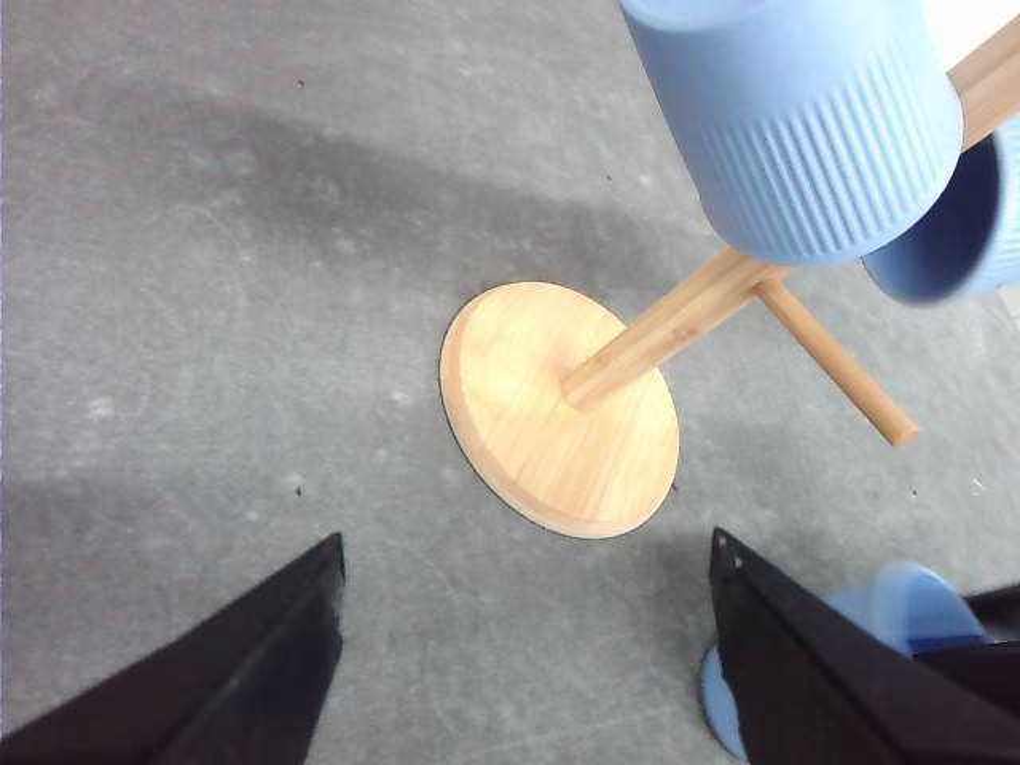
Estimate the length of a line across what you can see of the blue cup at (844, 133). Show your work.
Actual size: about 8.1 cm
Edges: (673, 133), (961, 133)
Size in pixels = 961 - 673 = 288 px
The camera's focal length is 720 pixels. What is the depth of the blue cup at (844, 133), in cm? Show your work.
Distance from the camera = focal length * actual size / size in pixels = 720 * 8.1 / 288 = 20.2 cm
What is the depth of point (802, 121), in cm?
18.8
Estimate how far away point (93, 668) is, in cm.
24.0
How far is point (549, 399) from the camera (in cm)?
38.4
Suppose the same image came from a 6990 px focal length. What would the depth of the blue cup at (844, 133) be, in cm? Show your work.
Distance from the camera = focal length * actual size / size in pixels = 6990 * 8.1 / 288 = 196.6 cm
